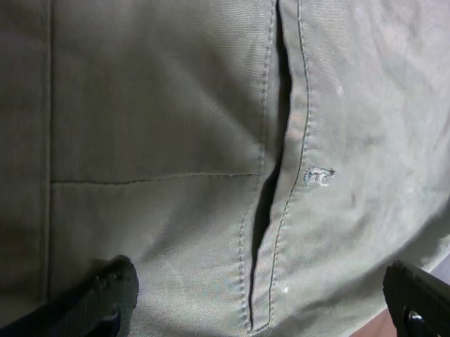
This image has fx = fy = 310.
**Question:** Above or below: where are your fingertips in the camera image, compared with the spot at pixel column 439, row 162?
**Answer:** Below.

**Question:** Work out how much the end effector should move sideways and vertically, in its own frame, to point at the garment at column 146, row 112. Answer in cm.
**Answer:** 3.5 centimetres to the left / 4.6 centimetres up.

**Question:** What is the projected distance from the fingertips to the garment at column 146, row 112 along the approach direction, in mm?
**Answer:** 24 millimetres.

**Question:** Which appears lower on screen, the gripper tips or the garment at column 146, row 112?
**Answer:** The gripper tips.

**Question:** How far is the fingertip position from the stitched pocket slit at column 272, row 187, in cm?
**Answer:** 5.3 centimetres.

